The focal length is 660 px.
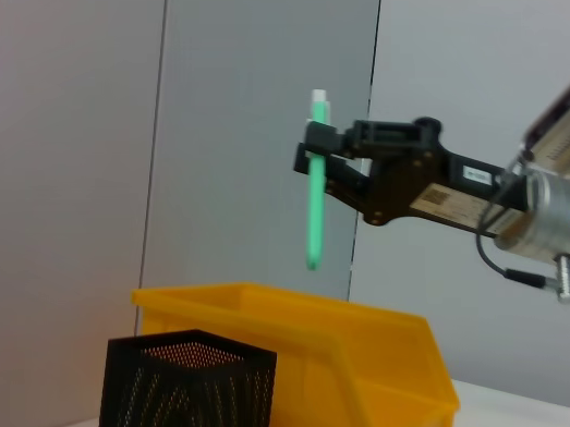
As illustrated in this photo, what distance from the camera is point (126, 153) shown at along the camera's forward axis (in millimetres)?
573

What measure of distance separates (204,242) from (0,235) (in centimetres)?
22.1

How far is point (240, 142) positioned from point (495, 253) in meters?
0.395

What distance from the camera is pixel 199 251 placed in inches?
26.08

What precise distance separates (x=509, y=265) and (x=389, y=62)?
32.3 cm

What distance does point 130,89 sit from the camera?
1.872 feet

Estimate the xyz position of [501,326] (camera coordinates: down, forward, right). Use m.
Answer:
(0.150, 0.876, 0.287)

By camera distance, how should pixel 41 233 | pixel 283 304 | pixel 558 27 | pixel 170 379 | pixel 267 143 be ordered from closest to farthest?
pixel 170 379 → pixel 41 233 → pixel 283 304 → pixel 267 143 → pixel 558 27

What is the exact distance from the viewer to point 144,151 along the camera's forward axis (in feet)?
1.934

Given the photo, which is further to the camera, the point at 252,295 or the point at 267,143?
the point at 267,143

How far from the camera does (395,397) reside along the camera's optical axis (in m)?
0.515

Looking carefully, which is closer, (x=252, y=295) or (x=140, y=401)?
(x=140, y=401)

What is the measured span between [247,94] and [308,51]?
0.133m

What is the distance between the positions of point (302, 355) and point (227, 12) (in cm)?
38.7

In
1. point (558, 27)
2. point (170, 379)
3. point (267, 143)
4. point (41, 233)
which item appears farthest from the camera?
point (558, 27)

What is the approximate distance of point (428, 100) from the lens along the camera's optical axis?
913 millimetres

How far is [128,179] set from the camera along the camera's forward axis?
0.576m

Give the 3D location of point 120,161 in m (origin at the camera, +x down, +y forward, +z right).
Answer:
(-0.044, 0.568, -0.139)

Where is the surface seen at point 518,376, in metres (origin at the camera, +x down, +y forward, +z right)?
(0.215, 0.869, 0.306)

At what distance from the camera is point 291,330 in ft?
1.384

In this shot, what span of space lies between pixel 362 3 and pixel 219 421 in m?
0.680

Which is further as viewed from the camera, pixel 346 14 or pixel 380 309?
pixel 346 14

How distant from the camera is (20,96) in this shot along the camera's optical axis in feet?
1.597
